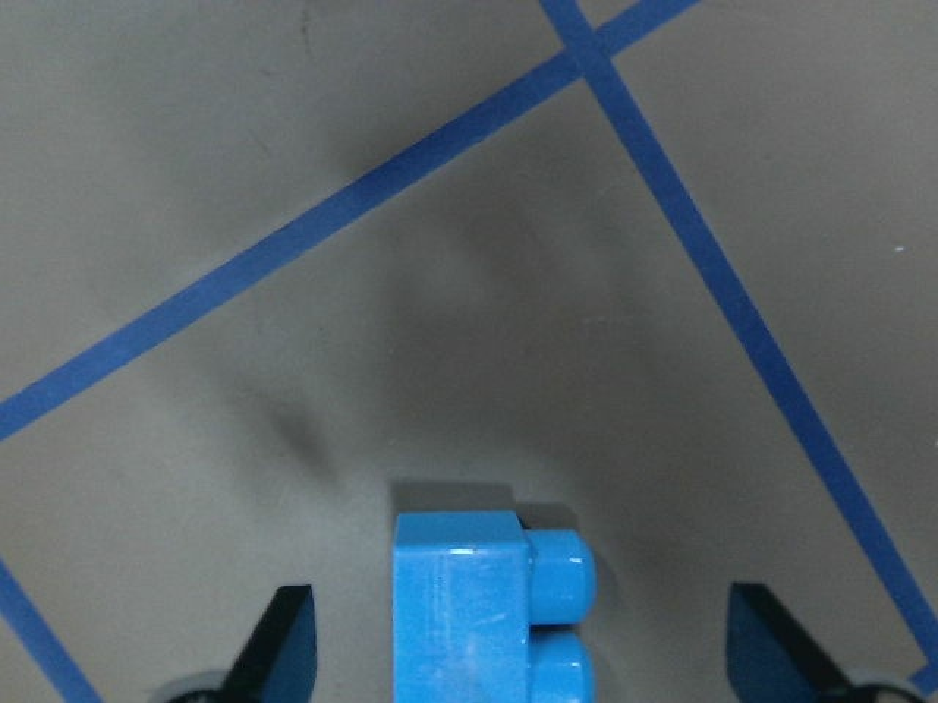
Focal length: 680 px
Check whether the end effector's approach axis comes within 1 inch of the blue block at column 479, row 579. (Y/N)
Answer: Y
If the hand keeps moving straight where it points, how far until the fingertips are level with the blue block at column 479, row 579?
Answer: About 2.4 centimetres.
